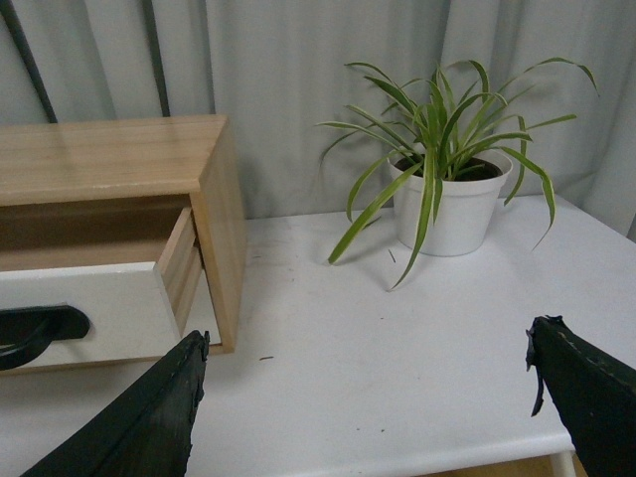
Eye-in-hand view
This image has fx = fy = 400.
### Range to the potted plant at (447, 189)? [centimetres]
53.4 centimetres

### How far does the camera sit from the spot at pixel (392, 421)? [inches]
14.6 inches

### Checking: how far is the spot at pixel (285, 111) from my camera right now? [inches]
24.6 inches

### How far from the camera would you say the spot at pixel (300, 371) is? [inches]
16.8 inches

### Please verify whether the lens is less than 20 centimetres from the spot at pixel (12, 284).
no

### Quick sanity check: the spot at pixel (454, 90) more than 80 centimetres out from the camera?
no

